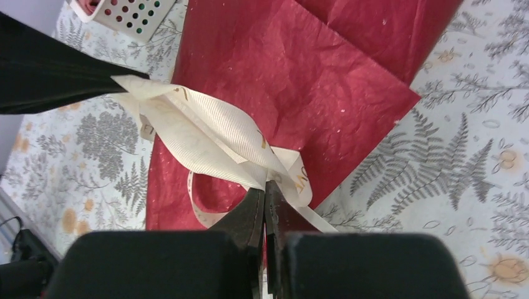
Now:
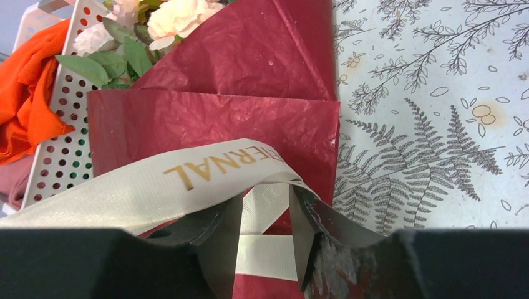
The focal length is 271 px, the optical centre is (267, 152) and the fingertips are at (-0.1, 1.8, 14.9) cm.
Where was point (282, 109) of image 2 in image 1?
[376, 75]
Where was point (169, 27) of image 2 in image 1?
out of view
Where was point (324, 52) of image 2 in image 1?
[430, 36]
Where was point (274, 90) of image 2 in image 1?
[371, 47]
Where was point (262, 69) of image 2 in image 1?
[374, 23]
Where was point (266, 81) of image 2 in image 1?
[370, 36]
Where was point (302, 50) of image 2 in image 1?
[416, 25]
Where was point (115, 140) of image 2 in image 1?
[222, 13]
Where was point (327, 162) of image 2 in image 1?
[381, 134]
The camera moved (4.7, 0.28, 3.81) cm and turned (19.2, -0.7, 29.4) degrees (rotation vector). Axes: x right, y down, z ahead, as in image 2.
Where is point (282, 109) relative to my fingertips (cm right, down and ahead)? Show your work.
In image 1: (376, 75)
Lens distortion: small
With the camera's turn undone = (376, 75) rotated by (-19.2, 0.7, -29.4) degrees = (346, 123)
Disparity in x = 346 − 282 = 64 px
Pixels from centre = 346 − 267 = 79 px
Depth = (focal length × move right − pixels from centre × move ahead) ÷ disparity = (271 × 4.7 − 79 × 3.81) ÷ 64 = (1273.7 − 300.99) ÷ 64 = 972.71 ÷ 64 = 15.2 cm
Right of the camera = (x − centre x) × depth ÷ focal length = (282 − 267) × 15.2 ÷ 271 = 0.8 cm
Down from the camera = (y − centre y) × depth ÷ focal length = (109 − 152) × 15.2 ÷ 271 = -2.4 cm
From the fingertips = (right, down, depth) − fingertips = (0.8, -2.4, 15.2) − (-0.1, 1.8, 14.9) = (0.9, -4.2, 0.3) cm
Is that point where the fingertips would close? no
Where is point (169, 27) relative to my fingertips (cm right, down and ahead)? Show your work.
In image 1: out of view, so can't triangulate
Estimated depth ≈ 19.3 cm
Right of the camera = (x − centre x) × depth ÷ focal length = (169 − 267) × 19.3 ÷ 271 = -7.0 cm
Down from the camera = (y − centre y) × depth ÷ focal length = (27 − 152) × 19.3 ÷ 271 = -8.9 cm
From the fingertips = (right, down, depth) − fingertips = (-7.0, -8.9, 19.3) − (-0.1, 1.8, 14.9) = (-6.9, -10.7, 4.4) cm
Is that point where the fingertips would close? no
